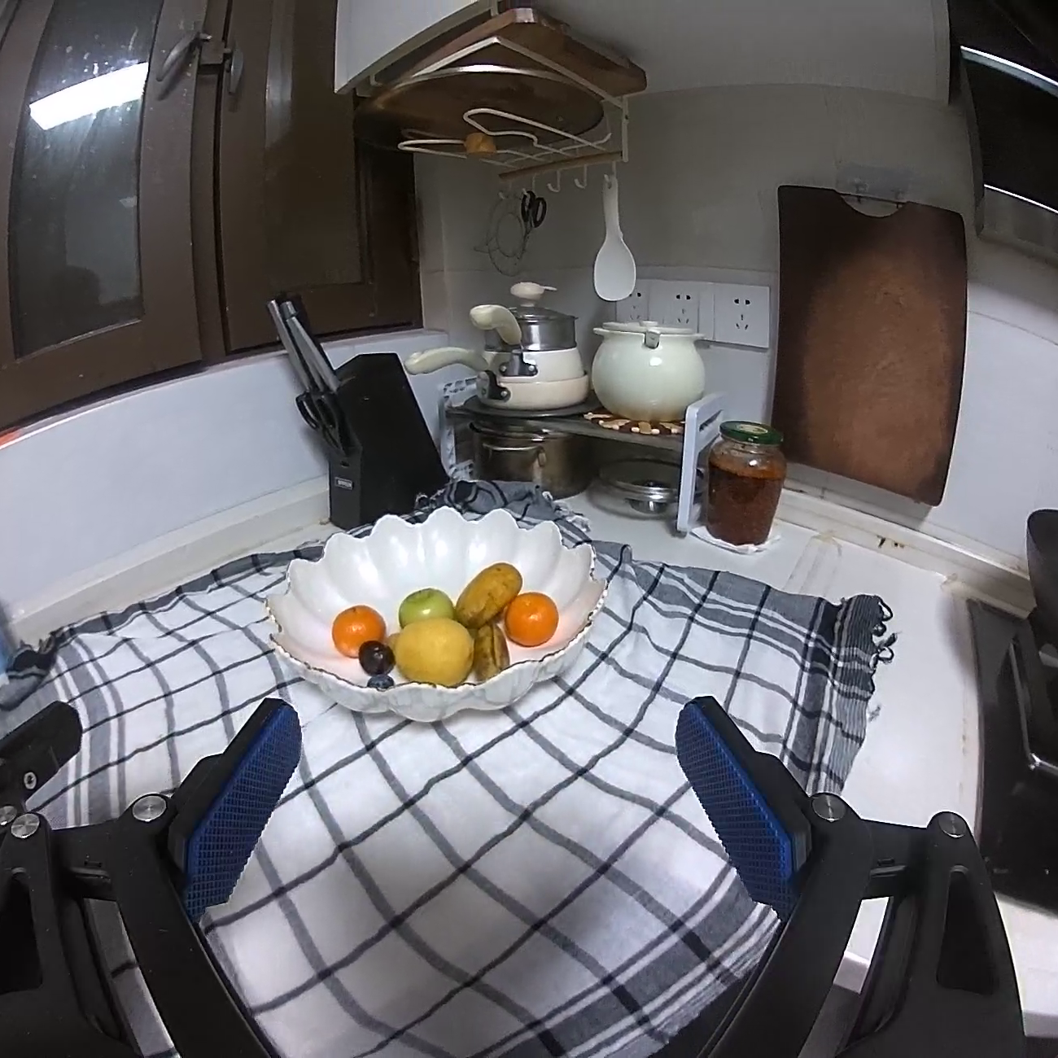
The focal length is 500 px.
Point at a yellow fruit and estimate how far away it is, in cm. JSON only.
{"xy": [432, 652], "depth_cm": 36.3}
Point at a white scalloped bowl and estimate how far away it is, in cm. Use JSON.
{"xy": [378, 567], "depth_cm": 51.7}
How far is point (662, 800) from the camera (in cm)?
28.5
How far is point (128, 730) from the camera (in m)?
0.341
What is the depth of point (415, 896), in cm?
23.6
